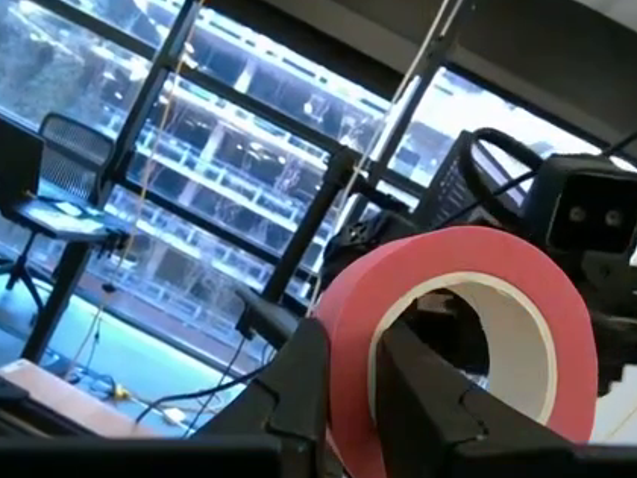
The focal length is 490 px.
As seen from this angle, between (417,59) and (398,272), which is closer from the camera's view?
(398,272)

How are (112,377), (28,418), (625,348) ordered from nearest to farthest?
1. (625,348)
2. (28,418)
3. (112,377)

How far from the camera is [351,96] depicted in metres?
3.264

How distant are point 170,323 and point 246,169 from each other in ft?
3.753

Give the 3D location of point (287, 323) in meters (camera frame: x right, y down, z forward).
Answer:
(-0.069, 0.186, 1.066)

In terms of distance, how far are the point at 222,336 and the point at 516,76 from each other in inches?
100.60

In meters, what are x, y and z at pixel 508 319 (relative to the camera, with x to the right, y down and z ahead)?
(0.044, 0.019, 0.115)

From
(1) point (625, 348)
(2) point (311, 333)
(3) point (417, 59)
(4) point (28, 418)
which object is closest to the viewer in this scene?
(2) point (311, 333)

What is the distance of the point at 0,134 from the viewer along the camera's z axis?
1842 millimetres

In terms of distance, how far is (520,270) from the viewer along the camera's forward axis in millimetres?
110

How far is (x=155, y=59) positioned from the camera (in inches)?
125.63

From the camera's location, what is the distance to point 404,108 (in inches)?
130.50

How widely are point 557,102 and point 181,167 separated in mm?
2476

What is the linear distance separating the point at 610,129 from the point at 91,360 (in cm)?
341.8

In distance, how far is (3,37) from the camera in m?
3.134

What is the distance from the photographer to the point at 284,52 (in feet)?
10.623

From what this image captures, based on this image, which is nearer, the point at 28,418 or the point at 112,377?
the point at 28,418

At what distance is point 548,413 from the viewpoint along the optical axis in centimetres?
10.7

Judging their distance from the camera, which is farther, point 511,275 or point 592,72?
point 592,72

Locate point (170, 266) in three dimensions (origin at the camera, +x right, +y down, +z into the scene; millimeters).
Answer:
(-984, 183, 3222)

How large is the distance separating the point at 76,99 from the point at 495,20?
9.041 feet

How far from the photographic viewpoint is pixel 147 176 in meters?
3.210

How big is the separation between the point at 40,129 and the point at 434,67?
2.581m
